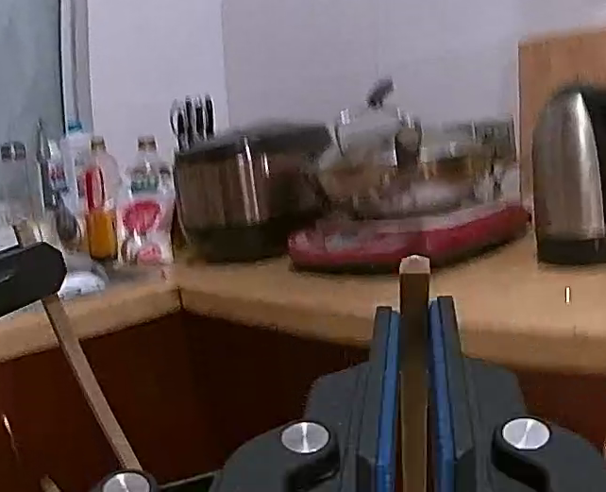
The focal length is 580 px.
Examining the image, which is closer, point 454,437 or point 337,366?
point 454,437

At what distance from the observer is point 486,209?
0.860 m

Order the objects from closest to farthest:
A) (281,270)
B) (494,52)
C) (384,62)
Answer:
1. (281,270)
2. (494,52)
3. (384,62)

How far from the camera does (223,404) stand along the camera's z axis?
0.941m

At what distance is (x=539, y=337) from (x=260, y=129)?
0.708m

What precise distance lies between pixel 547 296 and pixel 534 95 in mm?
546

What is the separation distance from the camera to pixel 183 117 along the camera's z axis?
49.29 inches

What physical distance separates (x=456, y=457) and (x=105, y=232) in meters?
1.241

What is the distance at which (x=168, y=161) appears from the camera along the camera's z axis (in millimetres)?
1325

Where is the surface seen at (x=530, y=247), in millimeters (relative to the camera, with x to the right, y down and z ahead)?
(342, 7, 830)

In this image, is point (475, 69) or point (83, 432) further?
point (475, 69)

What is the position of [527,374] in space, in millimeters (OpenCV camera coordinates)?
(212, 129, 524)

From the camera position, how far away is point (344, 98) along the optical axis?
1367 mm

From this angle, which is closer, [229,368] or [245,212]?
[229,368]

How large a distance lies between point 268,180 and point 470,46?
0.500m

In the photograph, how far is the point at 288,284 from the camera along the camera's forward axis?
0.860 metres

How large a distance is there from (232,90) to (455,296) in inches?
47.75

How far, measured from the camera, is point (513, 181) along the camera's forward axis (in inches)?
41.68

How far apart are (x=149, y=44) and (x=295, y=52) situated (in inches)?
16.81

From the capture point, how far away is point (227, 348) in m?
0.892

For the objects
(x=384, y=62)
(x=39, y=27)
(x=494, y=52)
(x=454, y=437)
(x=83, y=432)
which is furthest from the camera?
(x=39, y=27)

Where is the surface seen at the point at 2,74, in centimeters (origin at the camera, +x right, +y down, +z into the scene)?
(-86.8, -44.4, 142.5)

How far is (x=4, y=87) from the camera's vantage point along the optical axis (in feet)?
4.694
